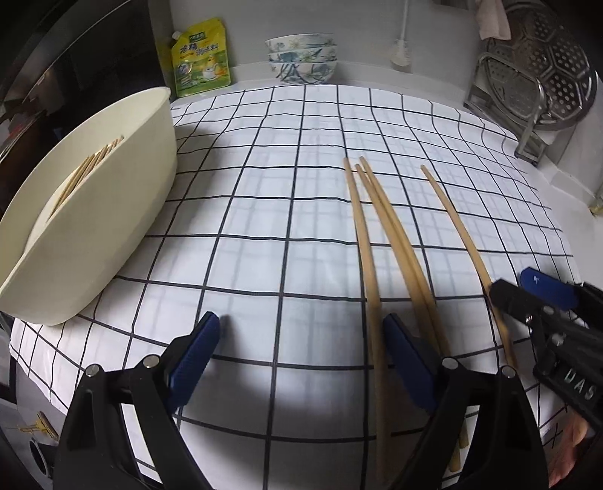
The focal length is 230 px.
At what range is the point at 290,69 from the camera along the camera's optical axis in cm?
27.2

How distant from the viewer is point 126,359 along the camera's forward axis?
3.93 inches

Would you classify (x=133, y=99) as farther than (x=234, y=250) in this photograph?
Yes

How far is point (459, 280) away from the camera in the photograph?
130mm

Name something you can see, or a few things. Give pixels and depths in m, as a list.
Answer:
- checked cloth (264, 189): 0.177 m

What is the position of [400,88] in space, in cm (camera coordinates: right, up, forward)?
(21.0, 35.0, 36.6)

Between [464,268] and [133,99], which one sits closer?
[464,268]

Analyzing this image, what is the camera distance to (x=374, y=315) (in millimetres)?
121

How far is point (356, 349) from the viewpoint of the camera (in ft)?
0.363

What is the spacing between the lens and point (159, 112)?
0.116 metres

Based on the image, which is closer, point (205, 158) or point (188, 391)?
point (188, 391)

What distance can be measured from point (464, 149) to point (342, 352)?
0.299 meters

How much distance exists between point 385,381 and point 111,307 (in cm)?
18.1

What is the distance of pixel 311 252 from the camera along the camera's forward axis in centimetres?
14.3

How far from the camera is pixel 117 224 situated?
0.109 m

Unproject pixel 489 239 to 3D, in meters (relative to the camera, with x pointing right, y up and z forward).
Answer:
(0.161, 0.011, 0.148)

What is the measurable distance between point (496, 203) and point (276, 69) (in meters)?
0.360

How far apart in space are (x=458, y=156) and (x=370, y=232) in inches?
7.43
